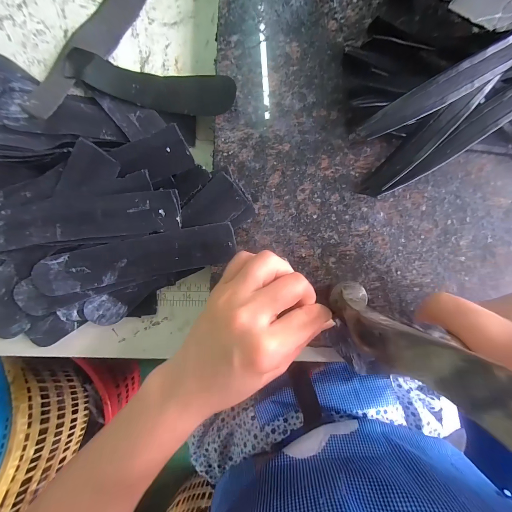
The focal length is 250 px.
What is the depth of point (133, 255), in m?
0.22
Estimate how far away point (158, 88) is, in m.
0.23
